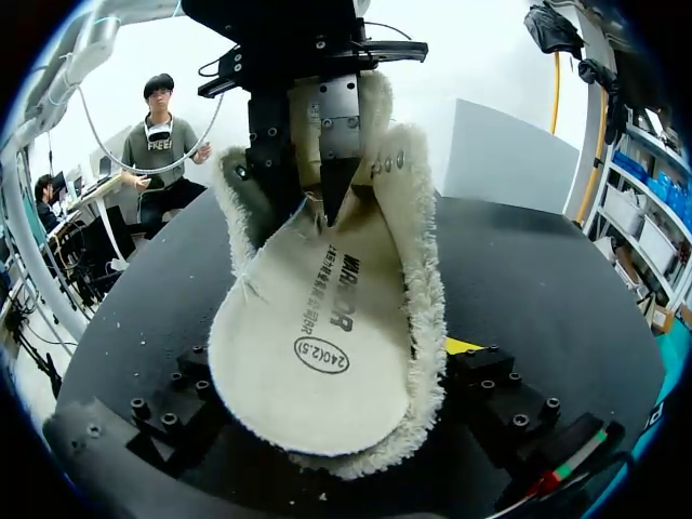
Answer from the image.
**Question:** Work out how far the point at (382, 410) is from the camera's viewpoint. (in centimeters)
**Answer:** About 5.3 cm

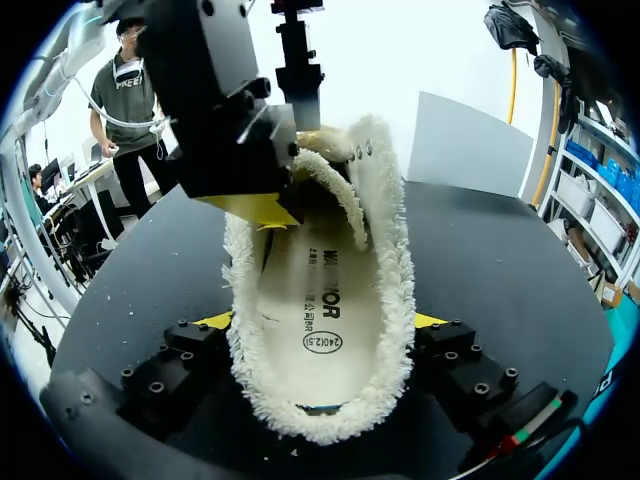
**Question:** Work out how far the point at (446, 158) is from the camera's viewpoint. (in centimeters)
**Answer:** About 26.5 cm

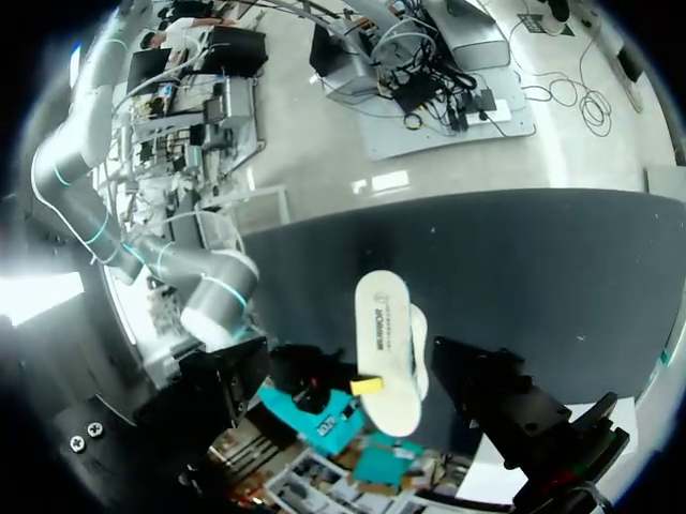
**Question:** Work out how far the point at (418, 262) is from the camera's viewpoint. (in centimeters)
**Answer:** About 33.8 cm

